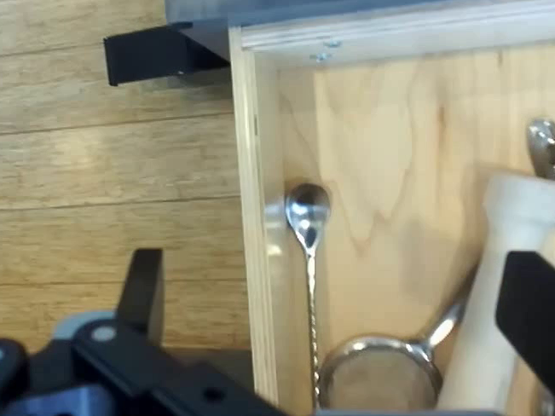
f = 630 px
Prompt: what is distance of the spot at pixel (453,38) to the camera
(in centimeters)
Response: Seen from the camera, the spot at pixel (453,38) lies at a depth of 34.4 cm.

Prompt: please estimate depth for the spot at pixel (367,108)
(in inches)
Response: The spot at pixel (367,108) is at a depth of 15.5 in.

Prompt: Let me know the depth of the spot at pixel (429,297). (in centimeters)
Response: The spot at pixel (429,297) sits 40.1 cm from the camera.

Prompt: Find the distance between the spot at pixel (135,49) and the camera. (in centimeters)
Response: From the lens, the spot at pixel (135,49) is about 98.3 cm away.

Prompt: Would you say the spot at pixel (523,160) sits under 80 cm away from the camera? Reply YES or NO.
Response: YES

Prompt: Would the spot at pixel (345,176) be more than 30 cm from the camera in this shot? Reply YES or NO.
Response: YES

